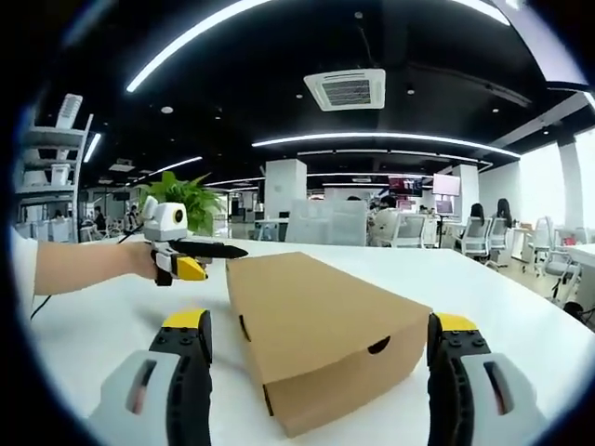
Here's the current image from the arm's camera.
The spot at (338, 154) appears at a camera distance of 4.90 m.
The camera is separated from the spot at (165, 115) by 2.23 m.
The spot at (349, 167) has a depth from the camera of 5.54 m.
